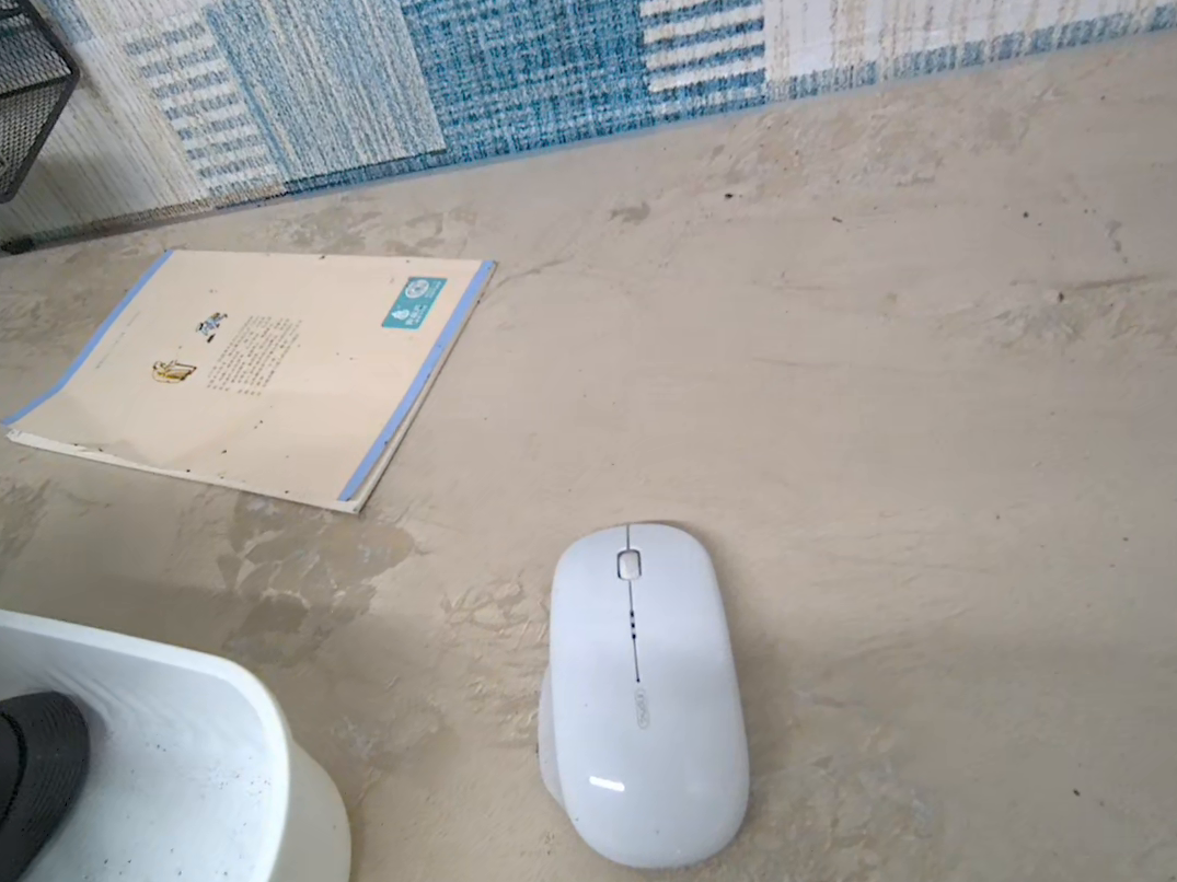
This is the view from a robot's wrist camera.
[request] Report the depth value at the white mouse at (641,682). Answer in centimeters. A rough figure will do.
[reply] It's 23 cm away.
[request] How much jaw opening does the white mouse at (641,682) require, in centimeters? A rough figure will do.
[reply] Best guess: 6 cm.
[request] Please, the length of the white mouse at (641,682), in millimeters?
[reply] I'd say 109 mm.
